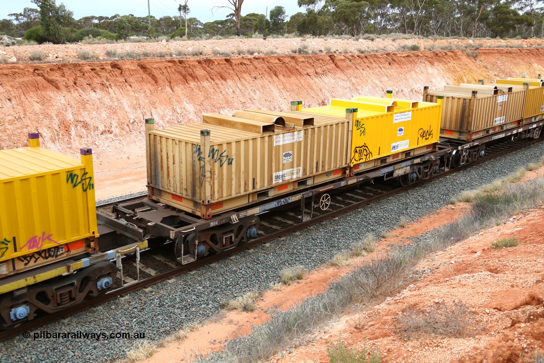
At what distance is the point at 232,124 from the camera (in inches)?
465

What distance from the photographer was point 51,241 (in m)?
8.02

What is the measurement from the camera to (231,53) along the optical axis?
3017cm

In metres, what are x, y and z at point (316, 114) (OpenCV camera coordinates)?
(1.34, -2.02, 14.34)

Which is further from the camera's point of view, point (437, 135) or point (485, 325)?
point (437, 135)

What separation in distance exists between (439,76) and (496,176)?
2624 centimetres

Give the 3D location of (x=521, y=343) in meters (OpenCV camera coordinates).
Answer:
(2.85, 1.84, 5.43)

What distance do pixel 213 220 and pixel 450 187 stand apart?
10.3 metres

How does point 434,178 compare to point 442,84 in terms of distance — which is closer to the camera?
point 434,178

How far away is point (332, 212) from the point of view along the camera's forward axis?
1407 centimetres

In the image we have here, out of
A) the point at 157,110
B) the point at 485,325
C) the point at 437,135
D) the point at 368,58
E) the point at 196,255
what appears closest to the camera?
the point at 485,325

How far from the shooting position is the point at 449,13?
74.1 m

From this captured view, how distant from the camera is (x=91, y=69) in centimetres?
2305

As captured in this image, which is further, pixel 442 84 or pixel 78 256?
pixel 442 84

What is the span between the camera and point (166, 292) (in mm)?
9531

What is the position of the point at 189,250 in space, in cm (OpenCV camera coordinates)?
(-180, 150, 1040)

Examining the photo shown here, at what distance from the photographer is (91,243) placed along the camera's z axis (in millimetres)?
8695

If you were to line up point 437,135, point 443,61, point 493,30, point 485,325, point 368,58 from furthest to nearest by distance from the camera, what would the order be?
point 493,30 → point 443,61 → point 368,58 → point 437,135 → point 485,325

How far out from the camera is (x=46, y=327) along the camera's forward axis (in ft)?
26.9

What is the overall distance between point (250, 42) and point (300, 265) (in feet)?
91.3

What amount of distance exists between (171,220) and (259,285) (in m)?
2.68

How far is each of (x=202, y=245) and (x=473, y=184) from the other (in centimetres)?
1157

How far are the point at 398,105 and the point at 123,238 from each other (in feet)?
33.8
